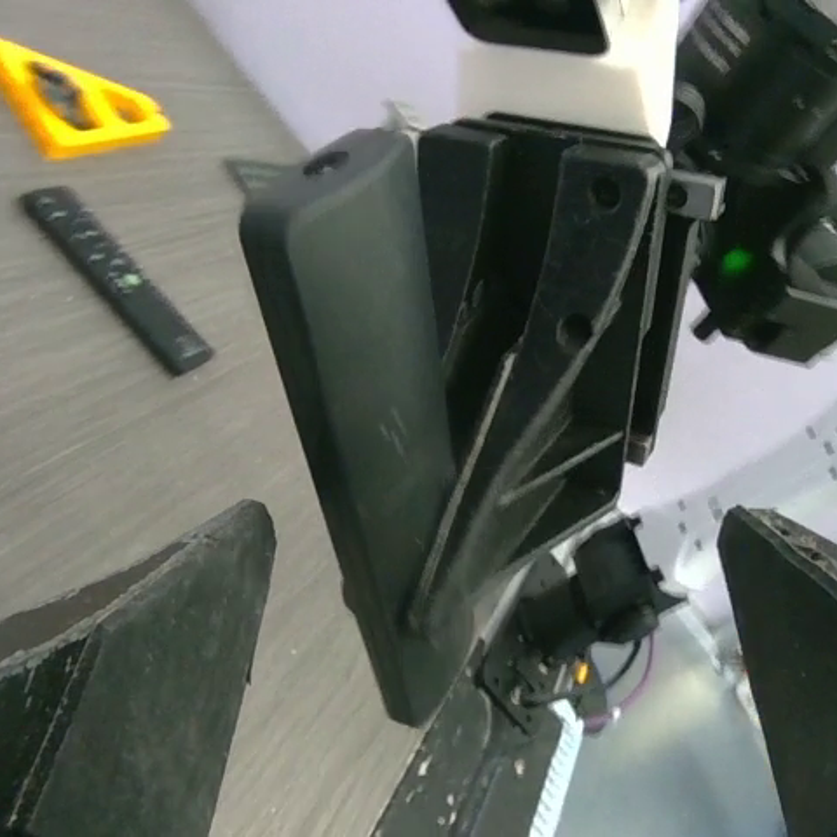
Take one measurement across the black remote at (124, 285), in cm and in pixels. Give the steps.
Real size ≈ 15.2 cm
Endpoints: (39, 190), (196, 367)
Size in pixels = sqrt((196 - 39)^2 + (367 - 190)^2) = 237 px
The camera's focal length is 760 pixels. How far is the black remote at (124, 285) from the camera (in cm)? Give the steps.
Distance = focal length * real size / size in pixels = 760 * 15.2 / 237 = 48.7 cm
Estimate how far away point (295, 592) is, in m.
0.497
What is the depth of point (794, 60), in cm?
22.1
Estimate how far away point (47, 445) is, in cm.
41.8
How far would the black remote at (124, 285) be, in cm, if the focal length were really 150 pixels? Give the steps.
Distance = focal length * real size / size in pixels = 150 * 15.2 / 237 = 9.6 cm
